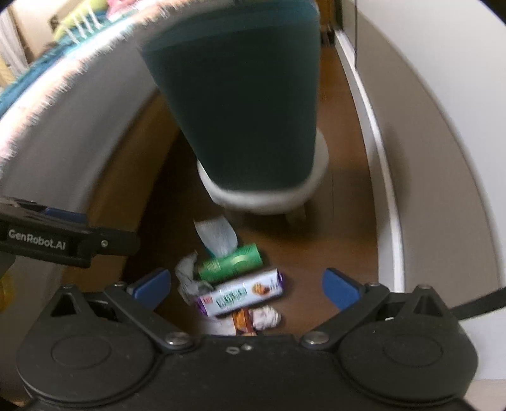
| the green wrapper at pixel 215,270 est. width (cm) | 4.6 |
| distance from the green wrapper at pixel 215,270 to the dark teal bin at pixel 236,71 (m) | 0.402 |
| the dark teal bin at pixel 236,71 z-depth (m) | 0.214 |
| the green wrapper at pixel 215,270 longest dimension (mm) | 143 |
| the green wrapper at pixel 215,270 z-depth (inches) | 19.9 |
